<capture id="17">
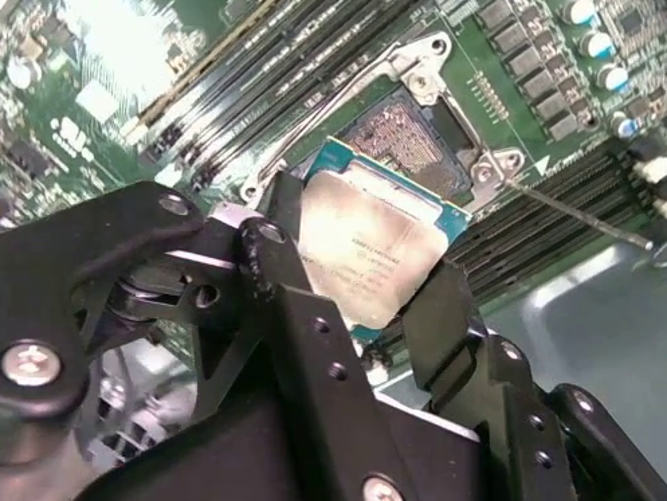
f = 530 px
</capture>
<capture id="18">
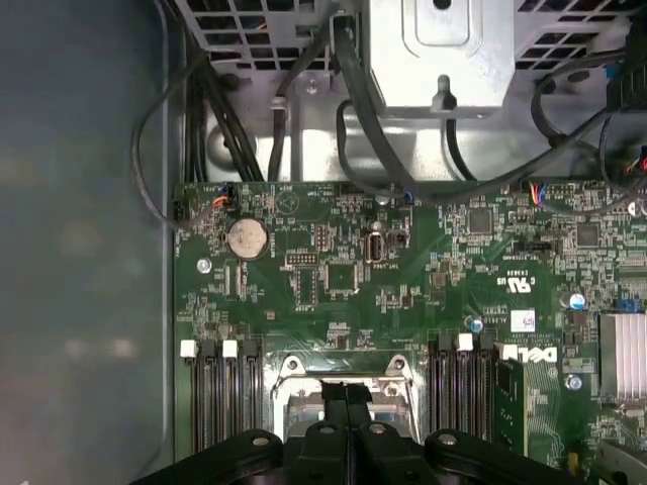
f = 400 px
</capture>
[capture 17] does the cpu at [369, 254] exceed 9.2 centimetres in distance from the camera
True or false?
true
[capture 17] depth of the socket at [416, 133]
Roughly 21.2 centimetres from the viewpoint.
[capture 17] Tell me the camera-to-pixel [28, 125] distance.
Around 21.6 centimetres.
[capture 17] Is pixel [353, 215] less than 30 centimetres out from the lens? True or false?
true
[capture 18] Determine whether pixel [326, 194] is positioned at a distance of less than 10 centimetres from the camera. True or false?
false
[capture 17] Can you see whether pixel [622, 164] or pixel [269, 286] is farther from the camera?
It's pixel [622, 164].
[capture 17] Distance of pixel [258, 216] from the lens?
About 12.1 centimetres from the camera.
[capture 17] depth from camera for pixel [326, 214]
Around 14.5 centimetres.
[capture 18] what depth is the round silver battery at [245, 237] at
It's 20.7 centimetres away.
